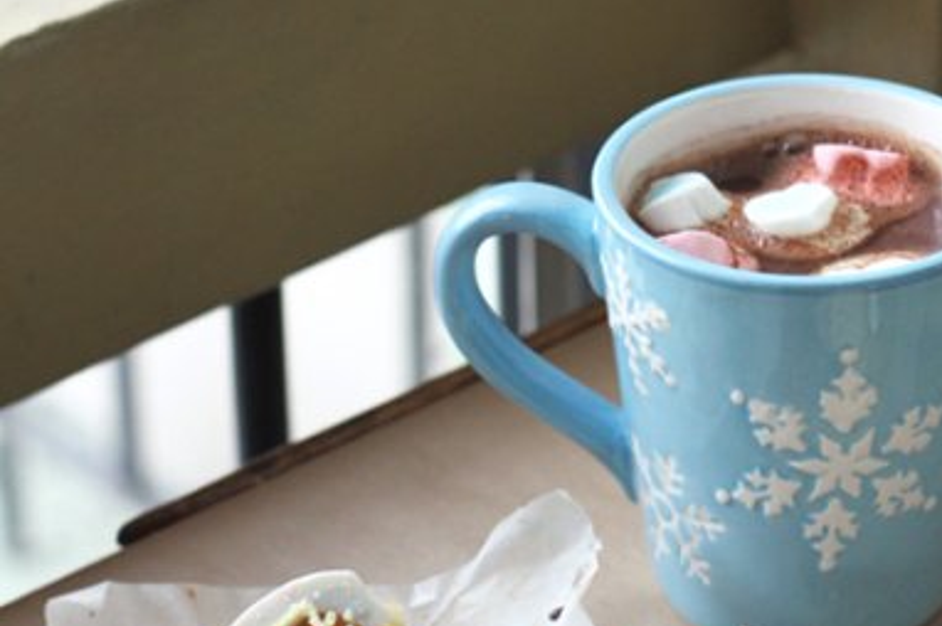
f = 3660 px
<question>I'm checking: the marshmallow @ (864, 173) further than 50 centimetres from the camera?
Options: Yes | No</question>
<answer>Yes</answer>
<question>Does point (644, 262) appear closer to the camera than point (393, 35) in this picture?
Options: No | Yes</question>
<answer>Yes</answer>
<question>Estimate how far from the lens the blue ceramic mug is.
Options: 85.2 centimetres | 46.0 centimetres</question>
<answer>85.2 centimetres</answer>
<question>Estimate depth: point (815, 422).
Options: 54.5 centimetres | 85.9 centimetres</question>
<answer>85.9 centimetres</answer>
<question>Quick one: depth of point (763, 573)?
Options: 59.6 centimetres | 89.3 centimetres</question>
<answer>89.3 centimetres</answer>
